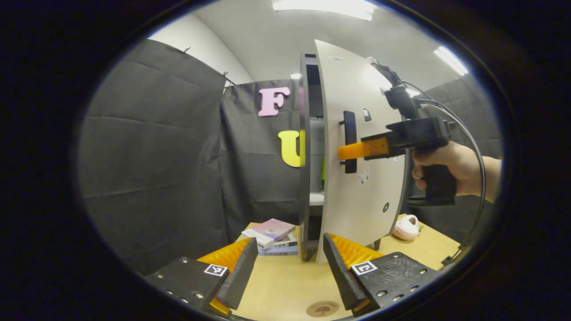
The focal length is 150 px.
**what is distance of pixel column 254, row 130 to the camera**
112.0 cm or so.

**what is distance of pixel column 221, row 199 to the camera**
108.4 cm or so.

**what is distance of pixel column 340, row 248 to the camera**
10.1 cm or so.

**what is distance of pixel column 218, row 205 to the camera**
103.3 cm or so.

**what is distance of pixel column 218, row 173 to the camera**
108.4 cm or so.

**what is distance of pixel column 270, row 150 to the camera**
110.4 cm or so.

